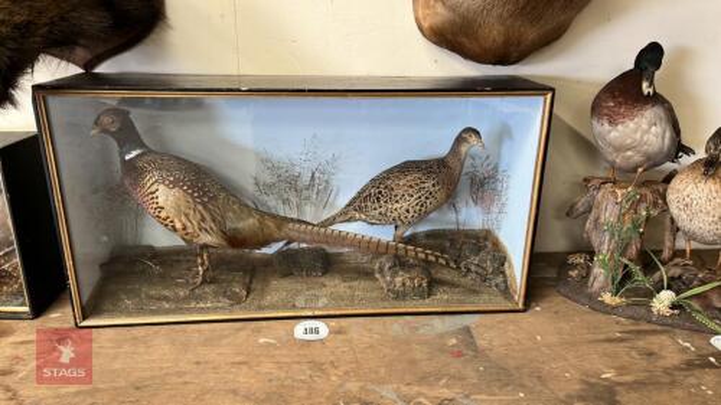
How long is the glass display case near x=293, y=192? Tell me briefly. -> Approximately 0.90 m.
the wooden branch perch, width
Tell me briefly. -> Something like 0.21 m.
